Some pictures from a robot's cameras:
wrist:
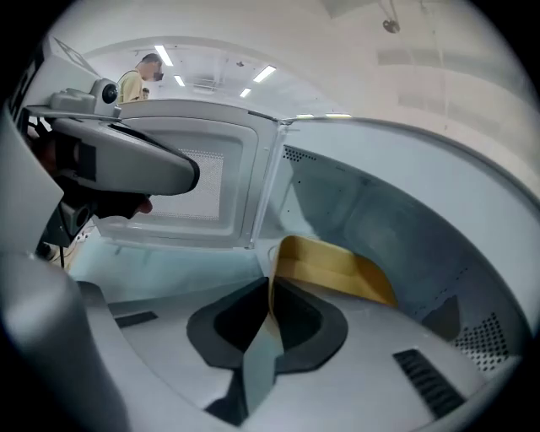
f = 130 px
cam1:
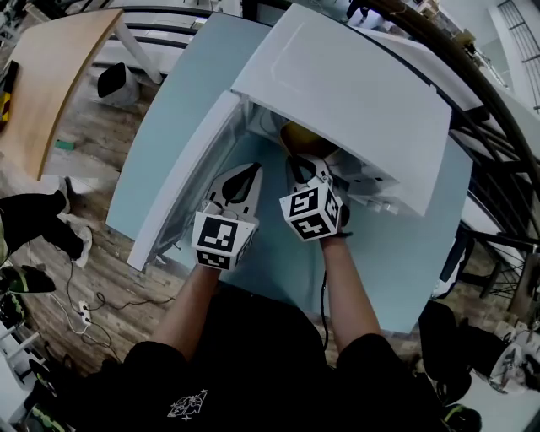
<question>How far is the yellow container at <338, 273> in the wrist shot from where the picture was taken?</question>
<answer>16.4 centimeters</answer>
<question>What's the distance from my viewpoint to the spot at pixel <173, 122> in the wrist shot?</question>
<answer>11.1 centimeters</answer>
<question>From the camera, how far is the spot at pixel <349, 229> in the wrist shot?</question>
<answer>33.4 centimeters</answer>
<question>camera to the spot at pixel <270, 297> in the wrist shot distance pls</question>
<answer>9.6 centimeters</answer>
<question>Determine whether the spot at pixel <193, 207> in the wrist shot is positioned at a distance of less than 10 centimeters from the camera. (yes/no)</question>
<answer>no</answer>
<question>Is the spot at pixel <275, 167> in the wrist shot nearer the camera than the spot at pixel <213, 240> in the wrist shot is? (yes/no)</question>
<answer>yes</answer>
